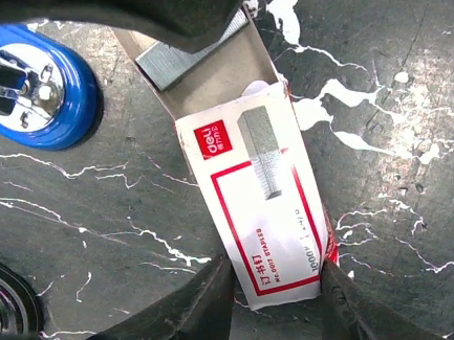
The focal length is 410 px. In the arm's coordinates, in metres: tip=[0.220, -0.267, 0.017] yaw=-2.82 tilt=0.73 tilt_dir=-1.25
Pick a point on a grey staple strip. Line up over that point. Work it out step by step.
Grey staple strip: at (165, 65)
Going straight down, the gripper lands at: (274, 269)
Offset right in the picture ≈ -0.036 m
Offset up in the picture ≈ 0.071 m
Picture right, in the arm's axes = (cos(yaw), sin(yaw)) = (cos(-2.82), sin(-2.82)) = (-0.949, -0.316)
Picture up, in the arm's axes = (-sin(yaw), cos(yaw)) = (0.316, -0.949)
Move = offset right * picture right + offset up * picture up = -0.036 * (-0.949, -0.316) + 0.071 * (0.316, -0.949) = (0.057, -0.056) m
New position = tip + move = (0.220, -0.267) + (0.057, -0.056) = (0.277, -0.323) m
Distance to move = sqrt(0.057^2 + (-0.056)^2) = 0.080 m
Lined up before the move (within 0.02 m)? 0.080 >= 0.02, so no
